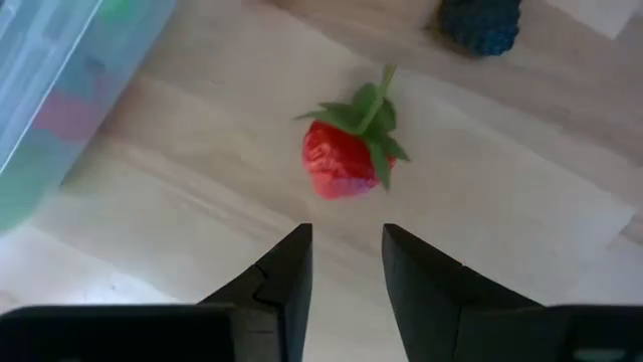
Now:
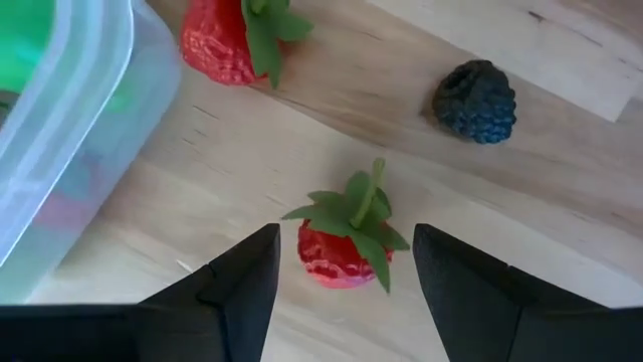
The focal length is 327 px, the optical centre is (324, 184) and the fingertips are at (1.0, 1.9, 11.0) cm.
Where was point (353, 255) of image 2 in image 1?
[358, 156]
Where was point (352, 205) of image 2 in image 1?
[358, 116]
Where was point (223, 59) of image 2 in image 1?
out of view
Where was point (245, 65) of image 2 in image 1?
out of view
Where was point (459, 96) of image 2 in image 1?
[465, 1]
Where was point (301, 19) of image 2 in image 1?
out of view
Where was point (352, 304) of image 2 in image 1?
[349, 215]
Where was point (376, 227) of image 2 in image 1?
[380, 136]
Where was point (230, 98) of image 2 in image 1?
[238, 9]
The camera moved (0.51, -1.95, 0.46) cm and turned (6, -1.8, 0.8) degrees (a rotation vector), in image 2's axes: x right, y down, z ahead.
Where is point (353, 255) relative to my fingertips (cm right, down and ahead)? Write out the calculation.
Match in image 1: (358, 156)
Lens distortion: small
Corrected for the turn = (358, 156) rotated by (-6, 1.8, -0.8) degrees = (368, 190)
Parallax in y = 190 − 255 = -65 px
Pixels from centre = 190 − 184 = 6 px
Depth = (focal length × move down − pixels from centre × move ahead) / parallax = (327 × (-1.95) − 6 × 0.46) / (-65) = (-637.65 − 2.76) / (-65) = -640.41 / (-65) = 9.9 cm
Right of the camera = (x − centre x) × depth / focal length = (353 − 324) × 9.9 / 327 = 0.9 cm
Down from the camera = (y − centre y) × depth / focal length = (255 − 184) × 9.9 / 327 = 2.1 cm
Offset = (right, down, depth) − fingertips = (0.9, 2.1, 9.9) − (1.0, 1.9, 11.0) = (-0.1, 0.2, -1.1) cm
Is that point where the fingertips would close? yes
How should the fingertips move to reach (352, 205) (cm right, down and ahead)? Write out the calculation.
Match in image 1: (358, 116)
Lens distortion: small
Corrected for the turn = (358, 116) rotated by (-6, 1.8, -0.8) degrees = (367, 150)
Parallax in y = 150 − 205 = -55 px
Pixels from centre = 150 − 184 = -34 px
Depth = (focal length × move down − pixels from centre × move ahead) / parallax = (327 × (-1.95) − (-34) × 0.46) / (-55) = (-637.65 − (-15.64)) / (-55) = -622.01 / (-55) = 11.3 cm
Right of the camera = (x − centre x) × depth / focal length = (352 − 324) × 11.3 / 327 = 1.0 cm
Down from the camera = (y − centre y) × depth / focal length = (205 − 184) × 11.3 / 327 = 0.7 cm
Offset = (right, down, depth) − fingertips = (1.0, 0.7, 11.3) − (1.0, 1.9, 11.0) = (0.0, -1.2, 0.3) cm
Is that point where the fingertips would close? maybe
